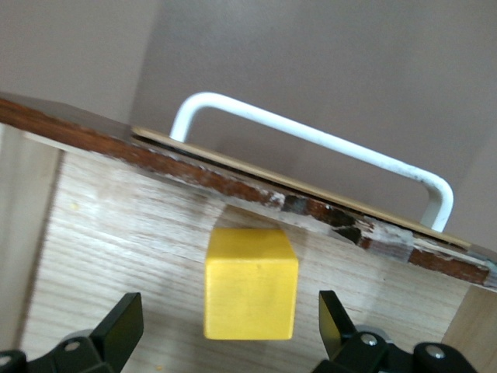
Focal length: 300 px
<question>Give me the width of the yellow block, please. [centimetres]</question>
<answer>4.8 cm</answer>
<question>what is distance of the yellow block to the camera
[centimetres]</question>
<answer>15.3 cm</answer>
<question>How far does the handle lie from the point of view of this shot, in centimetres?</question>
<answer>17.5 cm</answer>
